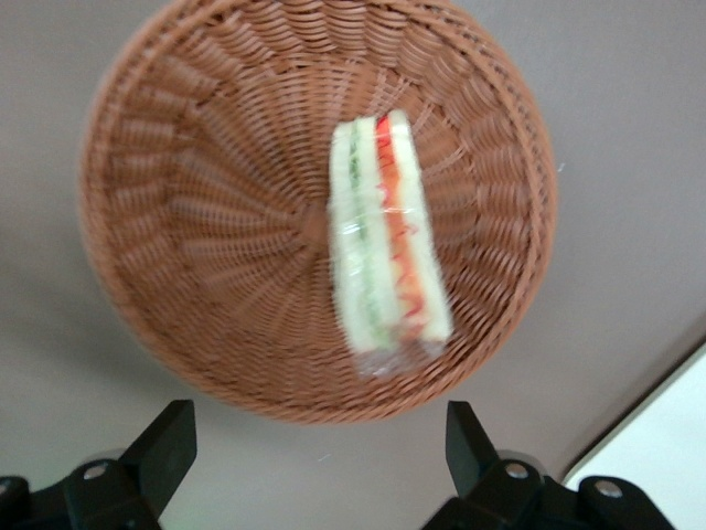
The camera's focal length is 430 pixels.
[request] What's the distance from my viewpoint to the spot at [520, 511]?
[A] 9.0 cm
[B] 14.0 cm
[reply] A
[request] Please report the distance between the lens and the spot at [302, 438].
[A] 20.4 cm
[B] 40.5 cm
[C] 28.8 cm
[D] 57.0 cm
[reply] B
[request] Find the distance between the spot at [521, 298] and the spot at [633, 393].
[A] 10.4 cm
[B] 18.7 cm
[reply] B
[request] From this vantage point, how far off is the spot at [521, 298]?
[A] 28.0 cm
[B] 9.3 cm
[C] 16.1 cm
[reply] A
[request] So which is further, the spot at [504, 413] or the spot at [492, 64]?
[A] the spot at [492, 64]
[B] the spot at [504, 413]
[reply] B
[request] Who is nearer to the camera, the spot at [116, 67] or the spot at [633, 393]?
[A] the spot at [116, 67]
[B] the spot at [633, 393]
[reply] A
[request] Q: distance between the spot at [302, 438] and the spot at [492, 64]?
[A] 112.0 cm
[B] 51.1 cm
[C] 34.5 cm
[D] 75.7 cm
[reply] C
